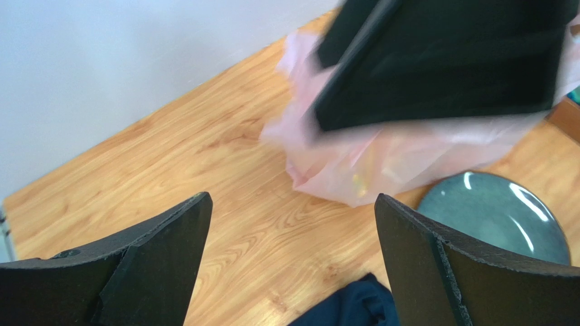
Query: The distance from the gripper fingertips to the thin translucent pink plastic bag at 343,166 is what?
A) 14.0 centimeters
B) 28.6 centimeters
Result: B)
